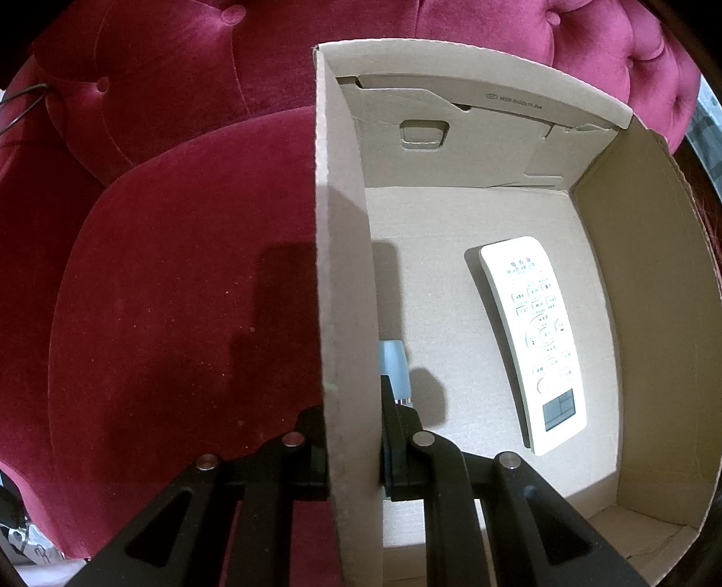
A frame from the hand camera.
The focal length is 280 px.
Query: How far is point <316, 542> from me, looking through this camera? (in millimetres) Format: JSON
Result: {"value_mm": 121}
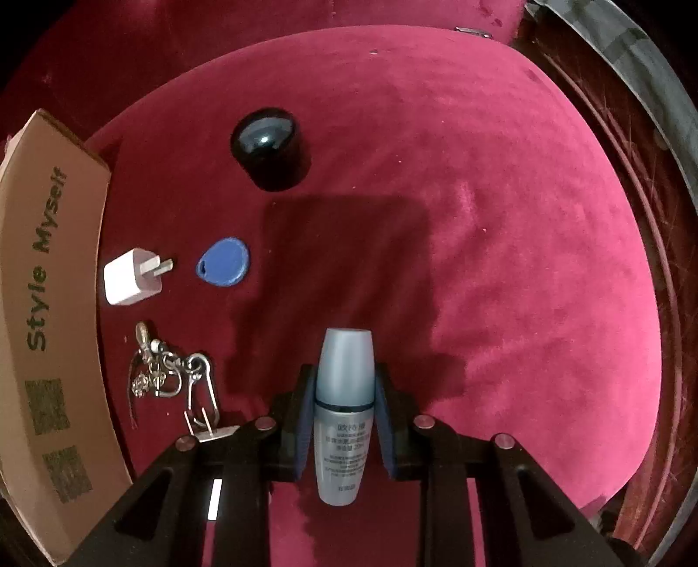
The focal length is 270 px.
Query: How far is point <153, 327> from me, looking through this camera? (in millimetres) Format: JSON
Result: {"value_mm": 137}
